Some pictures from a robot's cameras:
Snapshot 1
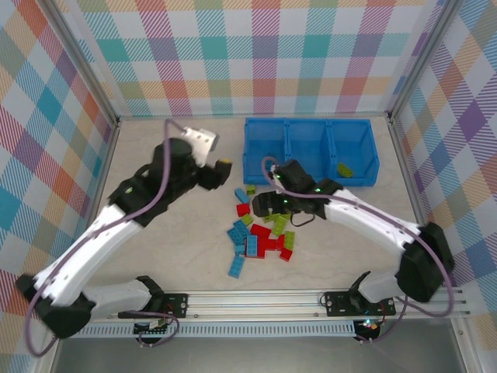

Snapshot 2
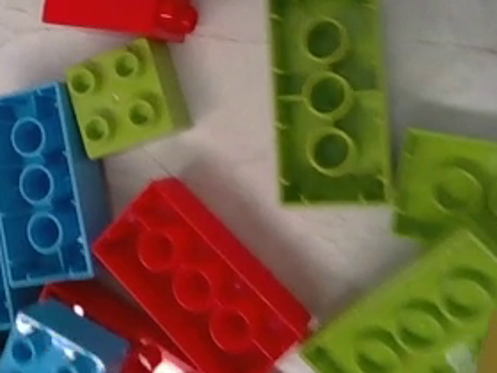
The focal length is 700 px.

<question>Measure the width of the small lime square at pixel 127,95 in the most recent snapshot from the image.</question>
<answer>3.6 centimetres.</answer>
